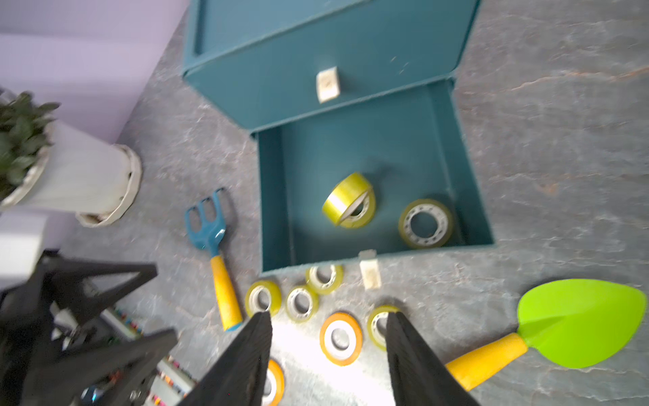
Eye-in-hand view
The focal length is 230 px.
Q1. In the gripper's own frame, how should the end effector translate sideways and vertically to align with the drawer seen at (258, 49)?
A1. 1.7 inches to the left and 4.0 inches up.

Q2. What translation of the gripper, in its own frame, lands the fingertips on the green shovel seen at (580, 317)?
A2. 10.0 inches to the right, 4.5 inches down and 3.7 inches forward.

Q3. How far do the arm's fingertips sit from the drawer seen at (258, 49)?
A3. 5.8 inches.

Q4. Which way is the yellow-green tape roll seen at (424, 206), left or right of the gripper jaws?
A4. Right.

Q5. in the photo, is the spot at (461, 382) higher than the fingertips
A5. No.

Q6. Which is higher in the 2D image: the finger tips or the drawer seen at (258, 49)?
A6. The drawer seen at (258, 49).

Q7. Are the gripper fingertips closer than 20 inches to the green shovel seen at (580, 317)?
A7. Yes.

